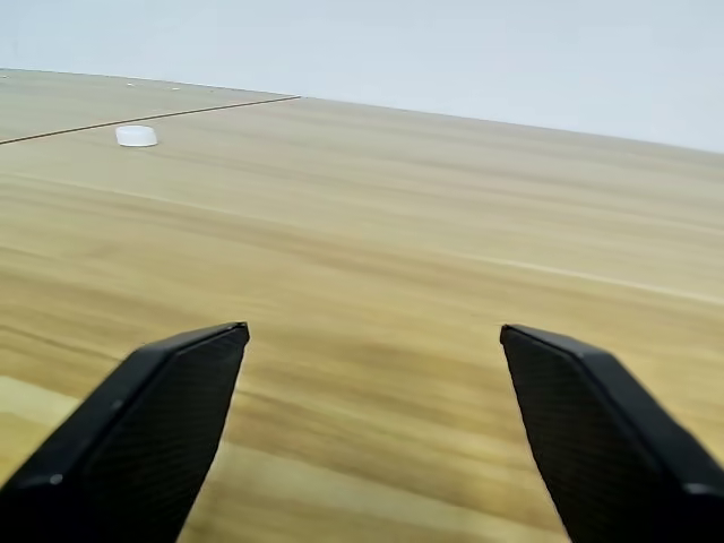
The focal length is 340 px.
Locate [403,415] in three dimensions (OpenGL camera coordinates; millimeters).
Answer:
(12, -39, -109)

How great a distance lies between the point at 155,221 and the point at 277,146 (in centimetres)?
18.2

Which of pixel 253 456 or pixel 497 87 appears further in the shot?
pixel 497 87

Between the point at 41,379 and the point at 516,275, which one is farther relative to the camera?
the point at 516,275

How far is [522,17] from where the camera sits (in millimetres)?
503

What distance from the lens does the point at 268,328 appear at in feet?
0.446

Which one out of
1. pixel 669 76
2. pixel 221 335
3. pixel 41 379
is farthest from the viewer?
pixel 669 76

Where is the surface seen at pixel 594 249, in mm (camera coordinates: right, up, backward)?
(141, 27, -213)

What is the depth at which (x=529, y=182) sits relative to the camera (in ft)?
1.037

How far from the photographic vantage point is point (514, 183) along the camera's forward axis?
0.309m

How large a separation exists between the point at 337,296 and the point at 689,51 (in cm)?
65.8

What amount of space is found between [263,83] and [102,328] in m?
0.656

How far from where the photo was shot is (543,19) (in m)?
0.497

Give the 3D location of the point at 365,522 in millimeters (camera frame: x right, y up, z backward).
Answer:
(0, -57, -85)

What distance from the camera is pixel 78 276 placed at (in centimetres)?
15.6

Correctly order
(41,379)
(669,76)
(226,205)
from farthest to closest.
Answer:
1. (669,76)
2. (226,205)
3. (41,379)

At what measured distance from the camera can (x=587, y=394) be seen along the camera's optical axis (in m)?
0.062

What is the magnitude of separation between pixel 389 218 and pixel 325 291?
0.092 metres

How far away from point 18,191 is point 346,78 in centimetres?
53.0

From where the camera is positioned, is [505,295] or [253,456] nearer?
[253,456]

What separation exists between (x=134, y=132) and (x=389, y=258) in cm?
28.9

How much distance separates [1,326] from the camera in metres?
0.130

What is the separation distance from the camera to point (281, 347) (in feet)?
0.422
